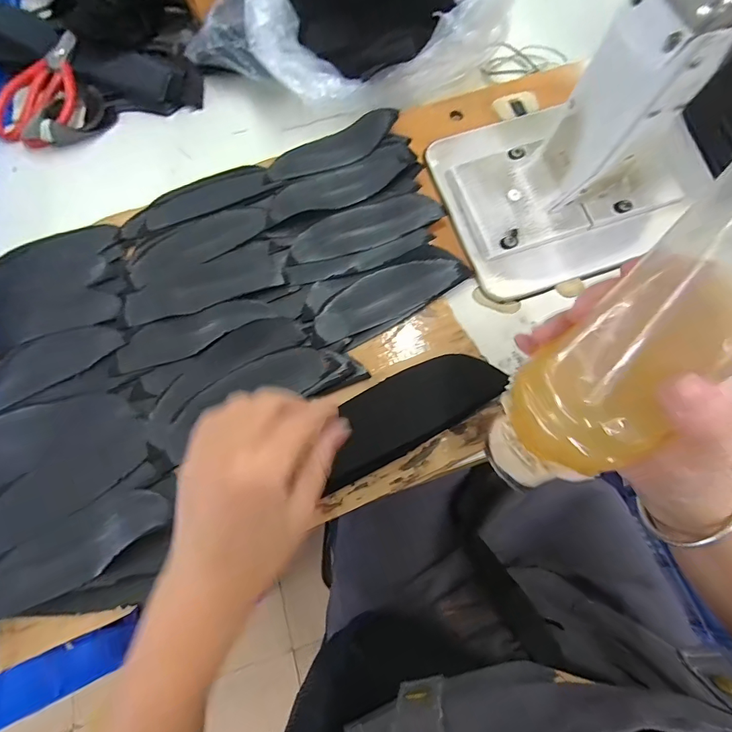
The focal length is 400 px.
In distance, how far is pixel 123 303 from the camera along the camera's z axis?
0.354 metres

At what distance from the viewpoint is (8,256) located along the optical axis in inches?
15.18

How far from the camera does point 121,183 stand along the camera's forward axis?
43.4 cm

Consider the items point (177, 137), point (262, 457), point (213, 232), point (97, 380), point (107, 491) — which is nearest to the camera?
point (262, 457)

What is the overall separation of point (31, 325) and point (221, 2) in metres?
0.397

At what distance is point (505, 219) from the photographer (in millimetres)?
355

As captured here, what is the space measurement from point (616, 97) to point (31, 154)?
0.585 m

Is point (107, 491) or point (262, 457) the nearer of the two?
point (262, 457)

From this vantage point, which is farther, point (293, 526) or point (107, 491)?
point (107, 491)

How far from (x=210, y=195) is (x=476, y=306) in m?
0.289

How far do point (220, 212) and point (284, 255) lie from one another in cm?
8.4

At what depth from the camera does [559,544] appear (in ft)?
1.535

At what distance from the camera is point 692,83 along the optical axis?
25.1cm

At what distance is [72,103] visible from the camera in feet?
1.483

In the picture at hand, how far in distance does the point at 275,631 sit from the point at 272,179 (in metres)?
0.951

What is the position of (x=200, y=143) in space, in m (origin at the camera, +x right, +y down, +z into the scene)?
(-0.186, -0.251, 0.446)

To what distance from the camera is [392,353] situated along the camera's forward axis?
33.0cm

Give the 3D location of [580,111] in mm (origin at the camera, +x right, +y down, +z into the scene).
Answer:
(159, -189, 294)

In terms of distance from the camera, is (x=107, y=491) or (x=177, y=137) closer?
(x=107, y=491)

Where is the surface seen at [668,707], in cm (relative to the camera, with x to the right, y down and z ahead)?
(16.1, 18.2, 21.1)

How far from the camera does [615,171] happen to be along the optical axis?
320 millimetres

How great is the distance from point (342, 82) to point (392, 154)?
0.324ft

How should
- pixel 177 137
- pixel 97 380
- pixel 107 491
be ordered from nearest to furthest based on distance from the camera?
pixel 107 491 → pixel 97 380 → pixel 177 137
